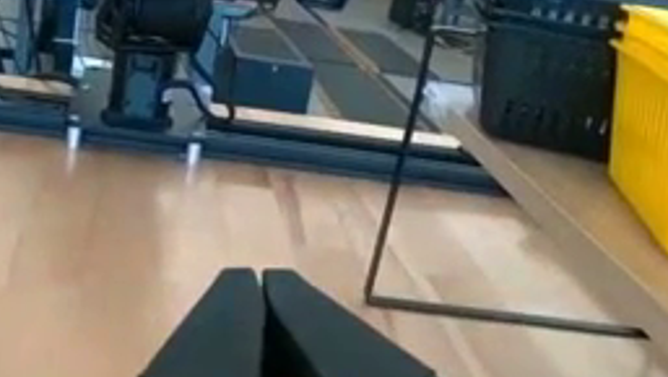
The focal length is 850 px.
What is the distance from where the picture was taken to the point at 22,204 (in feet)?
1.906

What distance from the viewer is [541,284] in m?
0.646

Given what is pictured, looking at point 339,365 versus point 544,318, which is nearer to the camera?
point 339,365

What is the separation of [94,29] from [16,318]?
0.354m

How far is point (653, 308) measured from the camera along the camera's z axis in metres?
0.271

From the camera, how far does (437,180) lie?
2.677 ft

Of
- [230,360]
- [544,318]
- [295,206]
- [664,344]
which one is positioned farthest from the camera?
[295,206]

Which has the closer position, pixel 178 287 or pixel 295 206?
pixel 178 287

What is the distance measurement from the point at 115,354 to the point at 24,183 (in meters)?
0.239

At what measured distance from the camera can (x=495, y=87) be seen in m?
0.402

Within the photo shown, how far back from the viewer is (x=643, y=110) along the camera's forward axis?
0.325 metres

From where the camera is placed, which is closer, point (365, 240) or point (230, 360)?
point (230, 360)

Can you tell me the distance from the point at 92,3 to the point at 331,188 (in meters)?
0.265

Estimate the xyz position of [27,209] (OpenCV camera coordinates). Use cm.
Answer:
(-21.9, 1.5, 57.4)

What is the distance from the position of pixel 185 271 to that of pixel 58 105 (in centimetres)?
29.7

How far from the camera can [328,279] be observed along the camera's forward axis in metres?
0.574

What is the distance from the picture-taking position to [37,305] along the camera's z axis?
0.459 meters

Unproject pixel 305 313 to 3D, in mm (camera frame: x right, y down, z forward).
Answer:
(-4, 14, 94)

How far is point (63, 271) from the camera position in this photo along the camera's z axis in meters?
0.505

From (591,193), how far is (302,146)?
0.460 m

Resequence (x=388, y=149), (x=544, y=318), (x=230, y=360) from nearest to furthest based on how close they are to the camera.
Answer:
1. (x=230, y=360)
2. (x=544, y=318)
3. (x=388, y=149)

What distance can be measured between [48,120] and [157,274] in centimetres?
27.3

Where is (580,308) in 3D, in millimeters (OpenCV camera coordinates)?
(167, 83, 622)
